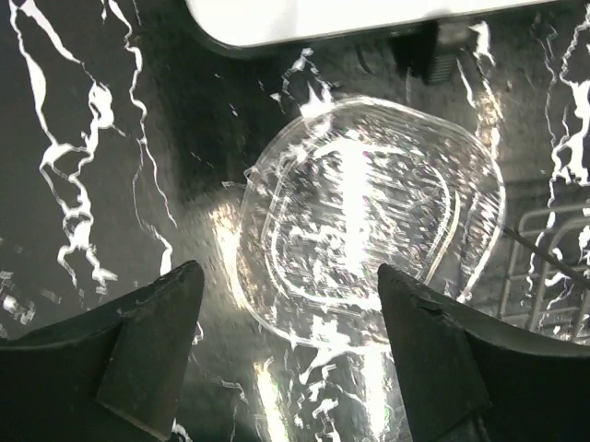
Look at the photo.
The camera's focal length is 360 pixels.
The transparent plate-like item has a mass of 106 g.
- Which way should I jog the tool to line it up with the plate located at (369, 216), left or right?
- Right.
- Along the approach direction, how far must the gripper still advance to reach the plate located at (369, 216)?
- About 5.9 centimeters.
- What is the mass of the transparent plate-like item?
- The transparent plate-like item has a mass of 106 g.
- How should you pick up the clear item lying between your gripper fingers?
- Gently, by its rim.
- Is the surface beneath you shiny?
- Yes, it is.
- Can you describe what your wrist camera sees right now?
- A clear, rounded plate-like item lies on a dark, glossy surface with white marble-like veins, which reflects bright lights. A white object with a rounded corner is at the top, and part of a wire rack is at the right. Two dark gripper fingers reach in from the bottom.
